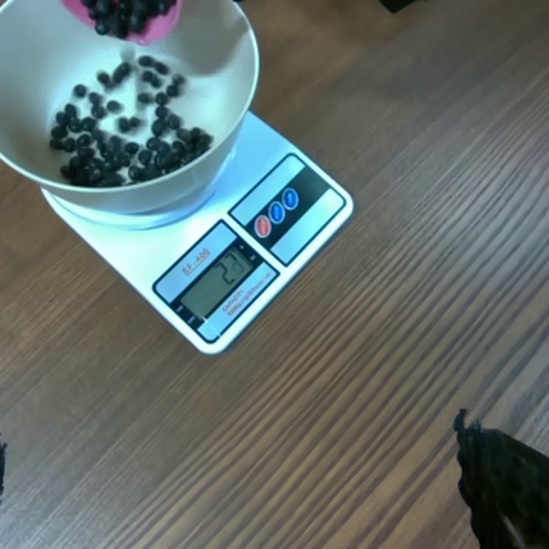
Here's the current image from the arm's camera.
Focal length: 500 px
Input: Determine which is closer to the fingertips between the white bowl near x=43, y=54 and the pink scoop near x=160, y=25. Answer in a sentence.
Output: From the fingertips, the nearer of the white bowl near x=43, y=54 and the pink scoop near x=160, y=25 is the pink scoop.
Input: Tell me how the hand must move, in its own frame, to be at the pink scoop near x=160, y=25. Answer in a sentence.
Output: In the end effector's own frame, reaching the pink scoop near x=160, y=25 takes a move of 43 mm to the left, 77 mm up and 225 mm forward.
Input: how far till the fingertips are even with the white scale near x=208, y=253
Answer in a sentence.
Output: The axial distance from the jaws to the white scale near x=208, y=253 is 233 mm.
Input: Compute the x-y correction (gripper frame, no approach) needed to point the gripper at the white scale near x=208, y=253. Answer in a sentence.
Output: The in-plane displacement from the gripper axis to the white scale near x=208, y=253 amounts to 22 mm to the left and 60 mm down.
